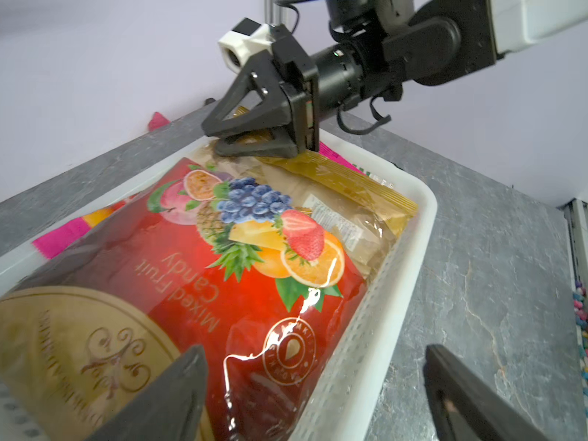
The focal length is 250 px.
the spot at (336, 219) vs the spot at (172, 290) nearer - the spot at (172, 290)
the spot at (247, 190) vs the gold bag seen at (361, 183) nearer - the spot at (247, 190)
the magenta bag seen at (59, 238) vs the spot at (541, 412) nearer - the magenta bag seen at (59, 238)
